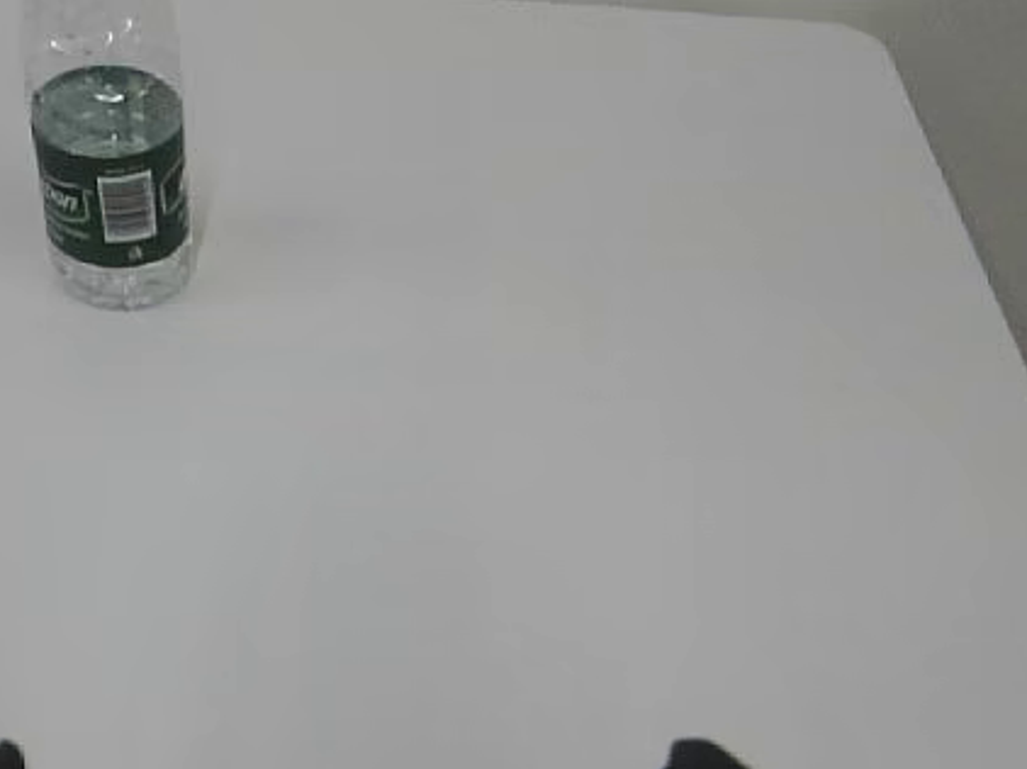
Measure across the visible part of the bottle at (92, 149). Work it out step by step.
Real size ≈ 5.4 cm
Edges: (34, 156), (187, 139)
Apparent size = √((187 - 34)² + (156 - 139)²) = 154 px
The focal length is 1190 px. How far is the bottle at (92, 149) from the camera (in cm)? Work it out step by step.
Distance from the camera = focal length · real size / apparent size = 1190 · 5.4 / 154 = 41.7 cm
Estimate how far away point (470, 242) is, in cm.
50.5
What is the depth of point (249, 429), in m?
0.433
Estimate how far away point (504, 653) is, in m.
0.380
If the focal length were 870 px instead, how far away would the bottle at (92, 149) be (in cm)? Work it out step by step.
Distance from the camera = focal length · real size / apparent size = 870 · 5.4 / 154 = 30.5 cm
